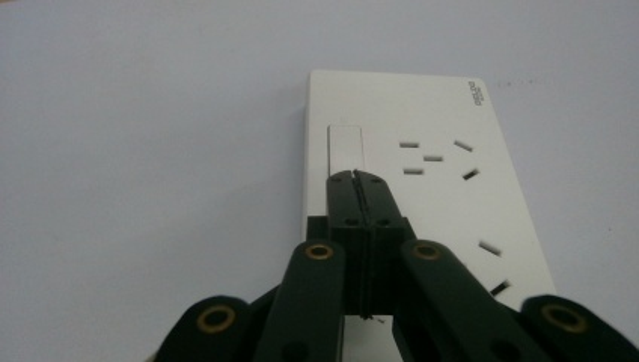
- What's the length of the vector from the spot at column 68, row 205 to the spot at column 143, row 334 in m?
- About 0.067 meters
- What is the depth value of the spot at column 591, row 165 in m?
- About 0.167 meters
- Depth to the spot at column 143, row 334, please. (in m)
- About 0.118 meters
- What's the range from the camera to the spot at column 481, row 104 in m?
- About 0.150 meters
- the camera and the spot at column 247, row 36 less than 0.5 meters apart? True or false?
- True
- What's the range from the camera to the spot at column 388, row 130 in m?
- About 0.139 meters
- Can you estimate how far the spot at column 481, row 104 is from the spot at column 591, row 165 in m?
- About 0.073 meters
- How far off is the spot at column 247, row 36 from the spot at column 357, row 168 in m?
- About 0.128 meters
